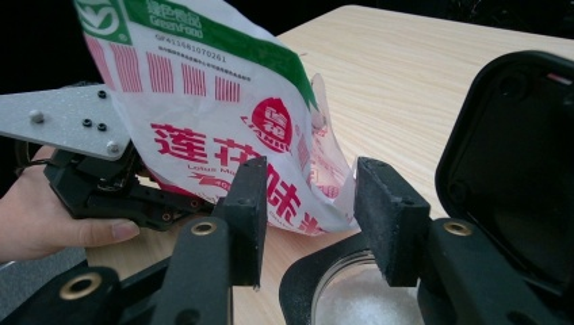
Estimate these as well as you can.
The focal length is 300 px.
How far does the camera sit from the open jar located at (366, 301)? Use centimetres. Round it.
Around 13 centimetres.

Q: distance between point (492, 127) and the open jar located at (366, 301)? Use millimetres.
About 85 millimetres apart.

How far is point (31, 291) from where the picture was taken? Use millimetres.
Roughly 988 millimetres.

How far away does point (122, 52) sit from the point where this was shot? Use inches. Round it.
Depth: 4 inches.

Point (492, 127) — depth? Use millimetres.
Point (492, 127) sits about 104 millimetres away.

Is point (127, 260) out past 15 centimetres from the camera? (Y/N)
Y

